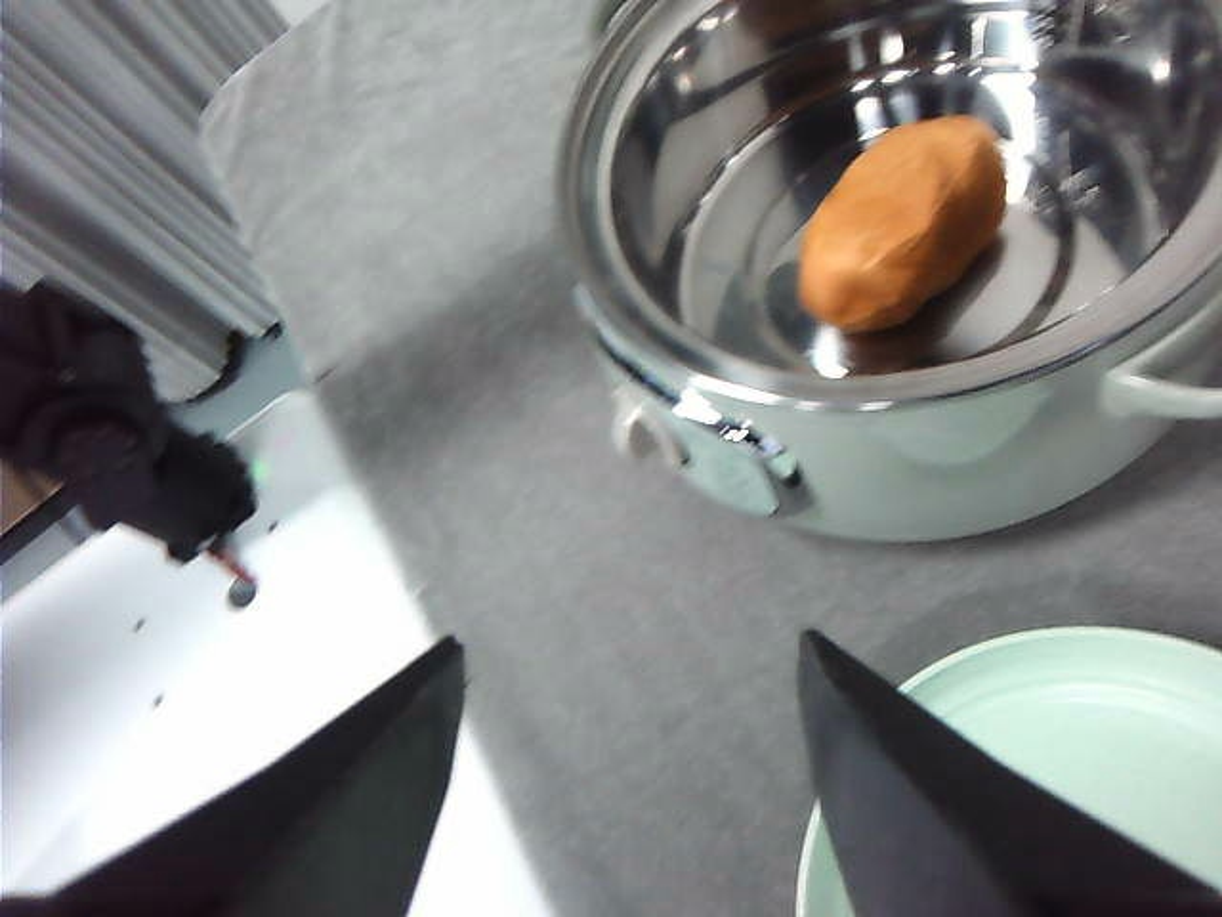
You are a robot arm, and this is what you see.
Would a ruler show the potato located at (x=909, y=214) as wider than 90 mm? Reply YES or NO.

NO

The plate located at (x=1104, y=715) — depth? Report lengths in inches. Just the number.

12.1

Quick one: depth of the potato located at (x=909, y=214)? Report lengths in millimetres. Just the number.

307

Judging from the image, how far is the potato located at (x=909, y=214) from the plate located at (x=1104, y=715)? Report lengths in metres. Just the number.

0.191

